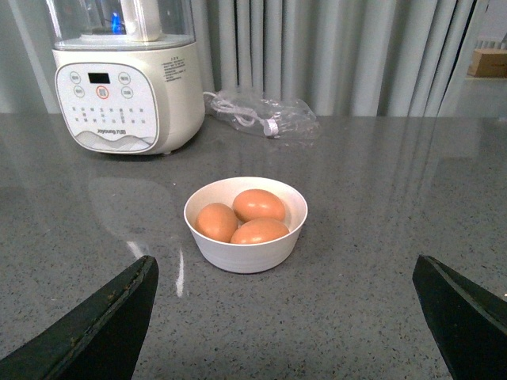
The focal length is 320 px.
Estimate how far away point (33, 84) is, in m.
0.757
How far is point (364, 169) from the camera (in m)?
0.483
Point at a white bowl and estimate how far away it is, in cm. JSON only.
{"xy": [247, 258], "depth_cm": 27.2}
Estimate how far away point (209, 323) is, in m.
0.247
